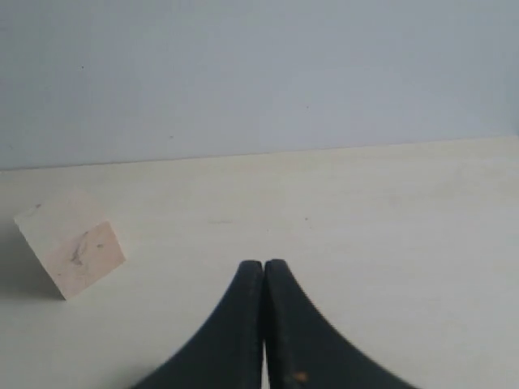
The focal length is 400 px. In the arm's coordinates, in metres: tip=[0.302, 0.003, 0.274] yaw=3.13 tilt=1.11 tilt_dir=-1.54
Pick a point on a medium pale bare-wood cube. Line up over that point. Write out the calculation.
Medium pale bare-wood cube: pixel (67, 231)
Spot straight below the gripper: below the picture
Offset right in the picture ~ -0.226 m
Offset up in the picture ~ 0.203 m
Picture right, in the arm's axes = (cos(yaw), sin(yaw)) = (cos(3.13), sin(3.13)) = (-1.000, 0.012)
Picture up, in the arm's axes = (-sin(yaw), cos(yaw)) = (-0.012, -1.000)
Move = offset right * picture right + offset up * picture up = -0.226 * (-1.000, 0.012) + 0.203 * (-0.012, -1.000) = (0.224, -0.206) m
Target = tip + move = (0.302, 0.003) + (0.224, -0.206) = (0.526, -0.203) m
Distance to move = sqrt(0.224**2 + (-0.206)**2) = 0.304 m
Lined up to begin with (within 0.02 m)? 0.304 >= 0.02, so no
